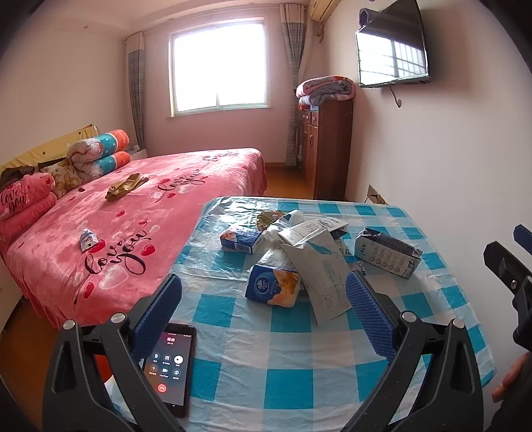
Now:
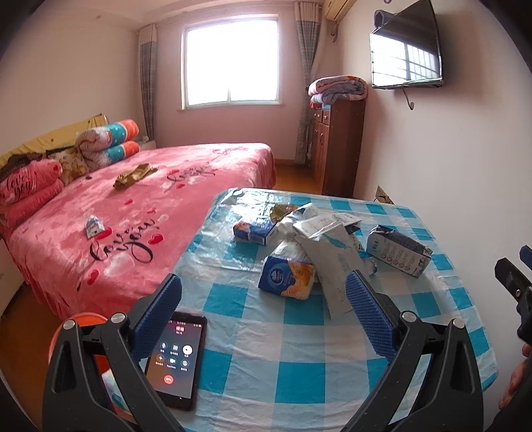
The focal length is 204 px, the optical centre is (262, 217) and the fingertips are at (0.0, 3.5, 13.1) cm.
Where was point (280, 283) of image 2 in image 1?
[266, 292]
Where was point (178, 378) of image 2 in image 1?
[171, 386]
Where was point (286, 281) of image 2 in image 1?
[271, 290]
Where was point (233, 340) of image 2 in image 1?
[222, 349]
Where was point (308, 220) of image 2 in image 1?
[294, 227]
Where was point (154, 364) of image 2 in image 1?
[148, 373]
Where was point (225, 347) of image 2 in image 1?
[214, 356]
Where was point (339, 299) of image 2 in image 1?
[325, 306]
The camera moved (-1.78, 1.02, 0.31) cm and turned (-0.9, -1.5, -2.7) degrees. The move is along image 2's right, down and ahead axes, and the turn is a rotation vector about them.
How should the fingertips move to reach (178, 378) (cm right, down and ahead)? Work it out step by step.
Same point in image 1: (171, 386)
Lens distortion: too large to triangulate
Depth by eye ≈ 16.1 cm
Right of the camera ≈ -9.5 cm
Down from the camera ≈ 18.1 cm
From the fingertips = (right, down, depth) - fingertips = (-9.5, 18.1, 16.1) - (0.0, 3.5, 13.1) = (-9.5, 14.6, 3.0) cm
Between the fingers? no
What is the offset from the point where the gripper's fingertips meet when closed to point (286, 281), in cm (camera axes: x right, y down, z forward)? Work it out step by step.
Same point in image 1: (271, 290)
Lens distortion: small
With the camera's turn undone = (271, 290) rotated by (0.9, 1.5, 2.7) degrees = (273, 287)
Disparity in x = 273 - 286 = -13 px
Pixels from centre = 273 - 262 = 11 px
Depth = (focal length × move right - pixels from centre × move ahead) / disparity = (204 × (-1.78) - 11 × 0.31) / (-13) = (-363.12 - 3.41) / (-13) = -366.53 / (-13) = 28.2 cm
Right of the camera ≈ 3.3 cm
Down from the camera ≈ 9.2 cm
From the fingertips = (right, down, depth) - fingertips = (3.3, 9.2, 28.2) - (0.0, 3.5, 13.1) = (3.3, 5.7, 15.1) cm
Between the fingers? no
